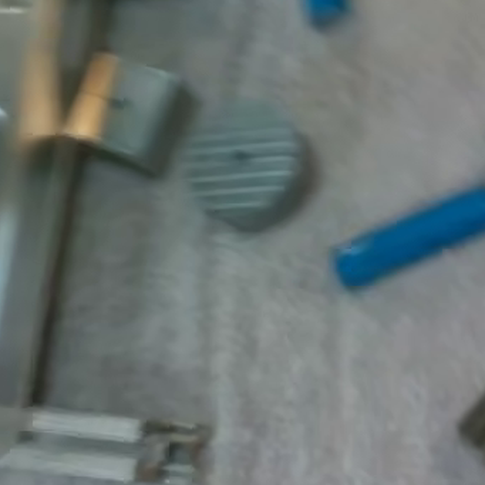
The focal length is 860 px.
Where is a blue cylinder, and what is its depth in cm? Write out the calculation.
Pixel: (452, 221)
Edges: (408, 215), (426, 257)
Apparent span = sqrt((426 - 408)**2 + (257 - 215)**2) = 46 px
Actual span ~ 1.8 cm
Distance from the camera = focal length * actual span / apparent span = 860 * 1.8 / 46 = 33.7 cm
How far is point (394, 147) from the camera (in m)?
0.355
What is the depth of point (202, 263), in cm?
37.9
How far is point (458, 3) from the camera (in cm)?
35.7
